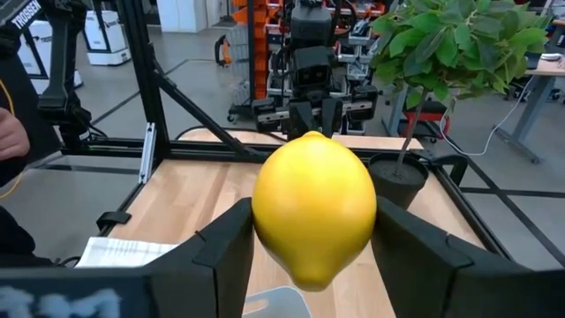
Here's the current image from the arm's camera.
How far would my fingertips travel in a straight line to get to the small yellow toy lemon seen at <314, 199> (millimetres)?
30
